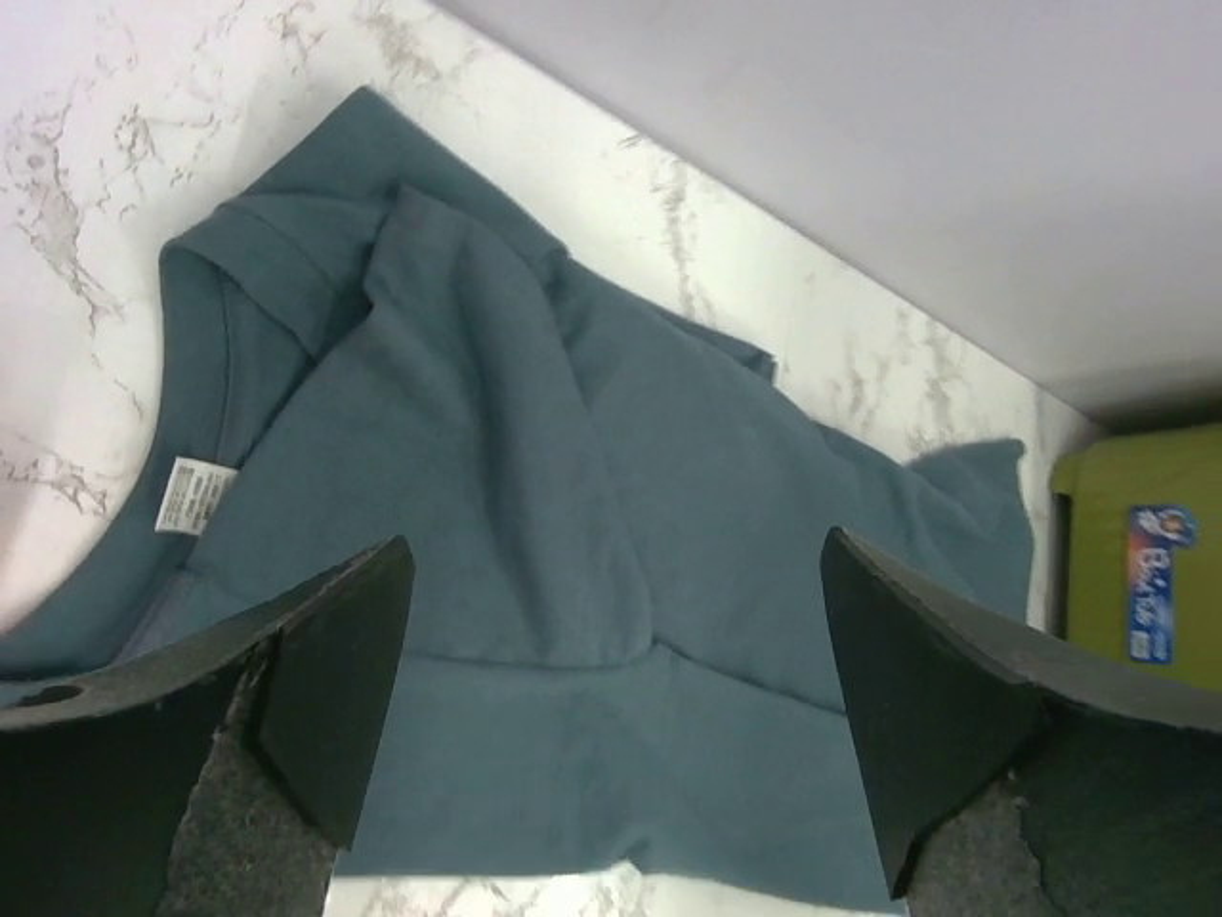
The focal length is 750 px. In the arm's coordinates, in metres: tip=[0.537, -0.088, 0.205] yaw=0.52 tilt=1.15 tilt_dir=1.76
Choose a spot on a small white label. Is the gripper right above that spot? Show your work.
Small white label: pixel (197, 486)
Where the gripper would land: (347, 569)
Error right in the image ≈ -0.056 m
Error up in the image ≈ 0.030 m
Image right, in the arm's axes = (cos(yaw), sin(yaw)) = (cos(0.52), sin(0.52)) = (0.868, 0.497)
Image up, in the arm's axes = (-sin(yaw), cos(yaw)) = (-0.497, 0.868)
Move = error right × image right + error up × image up = -0.056 × (0.868, 0.497) + 0.030 × (-0.497, 0.868) = (-0.064, -0.002) m
New position = tip + move = (0.537, -0.088) + (-0.064, -0.002) = (0.473, -0.090) m
Distance to move = √((-0.064)² + (-0.002)²) = 0.064 m
Lined up (within 0.02 m)? 0.064 ≥ 0.02, so no
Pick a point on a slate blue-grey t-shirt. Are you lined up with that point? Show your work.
Slate blue-grey t-shirt: pixel (401, 362)
Where the gripper would land: (347, 569)
Error right in the image ≈ 0.016 m
Error up in the image ≈ 0.086 m
Image right, in the arm's axes = (cos(yaw), sin(yaw)) = (cos(0.52), sin(0.52)) = (0.868, 0.497)
Image up, in the arm's axes = (-sin(yaw), cos(yaw)) = (-0.497, 0.868)
Move = error right × image right + error up × image up = 0.016 × (0.868, 0.497) + 0.086 × (-0.497, 0.868) = (-0.029, 0.083) m
New position = tip + move = (0.537, -0.088) + (-0.029, 0.083) = (0.508, -0.005) m
Distance to move = √((-0.029)² + 0.083²) = 0.088 m
Lined up (within 0.02 m)? 0.088 ≥ 0.02, so no
